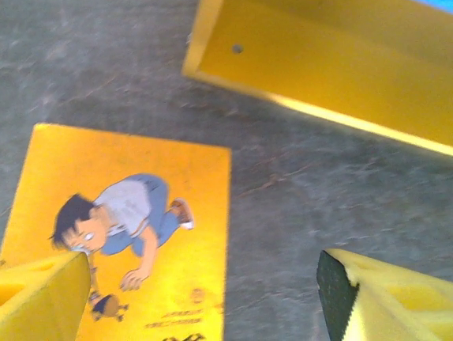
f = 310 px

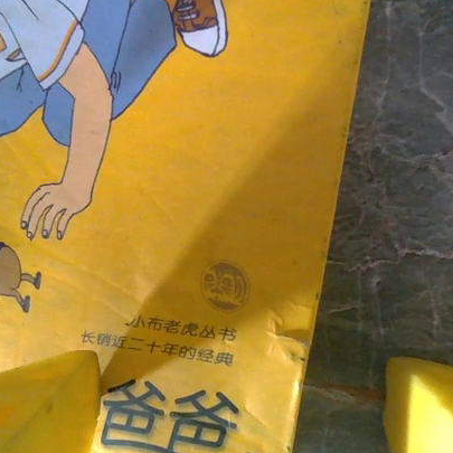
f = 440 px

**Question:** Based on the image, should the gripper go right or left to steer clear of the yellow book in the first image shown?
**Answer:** right

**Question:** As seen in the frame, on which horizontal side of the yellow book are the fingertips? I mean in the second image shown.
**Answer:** right

